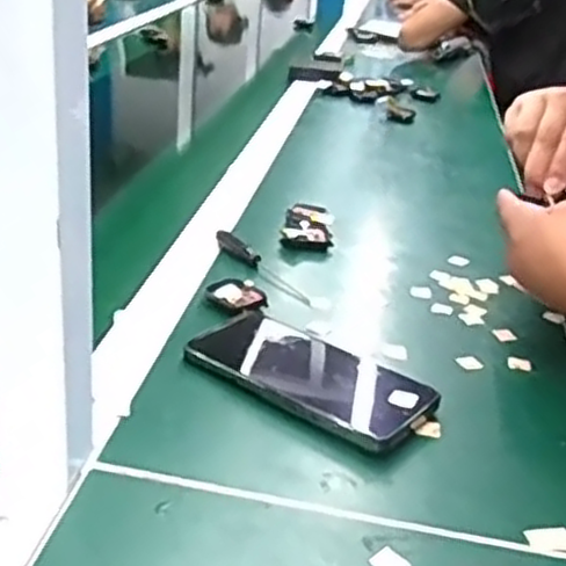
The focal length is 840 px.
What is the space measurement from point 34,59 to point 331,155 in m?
0.699

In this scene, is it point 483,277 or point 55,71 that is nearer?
point 55,71

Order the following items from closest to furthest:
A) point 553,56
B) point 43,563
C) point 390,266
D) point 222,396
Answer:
1. point 43,563
2. point 222,396
3. point 390,266
4. point 553,56

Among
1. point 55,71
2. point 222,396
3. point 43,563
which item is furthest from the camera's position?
point 222,396

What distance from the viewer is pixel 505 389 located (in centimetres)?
59.3

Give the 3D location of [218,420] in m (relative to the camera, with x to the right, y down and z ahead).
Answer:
(-0.040, 0.085, 0.517)

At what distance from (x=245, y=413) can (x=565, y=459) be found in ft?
0.652

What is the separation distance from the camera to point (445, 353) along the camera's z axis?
24.83 inches

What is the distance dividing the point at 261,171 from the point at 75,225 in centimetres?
57.5

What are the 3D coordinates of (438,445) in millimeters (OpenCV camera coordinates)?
(97, 101, 523)

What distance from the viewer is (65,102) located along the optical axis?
14.34 inches

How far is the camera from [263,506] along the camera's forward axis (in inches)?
17.92

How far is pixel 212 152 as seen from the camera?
7.645 feet

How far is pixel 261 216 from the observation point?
2.689ft

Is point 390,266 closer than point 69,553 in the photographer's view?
No

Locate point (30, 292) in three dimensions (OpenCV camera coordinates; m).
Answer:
(-0.120, 0.005, 0.396)

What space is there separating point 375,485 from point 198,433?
4.29 inches

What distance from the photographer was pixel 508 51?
65.98 inches

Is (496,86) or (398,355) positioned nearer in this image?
(398,355)

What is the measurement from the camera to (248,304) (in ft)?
2.133

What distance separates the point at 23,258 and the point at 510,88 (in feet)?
4.997

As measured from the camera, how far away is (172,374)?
0.557 metres

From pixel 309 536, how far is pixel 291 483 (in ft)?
0.144
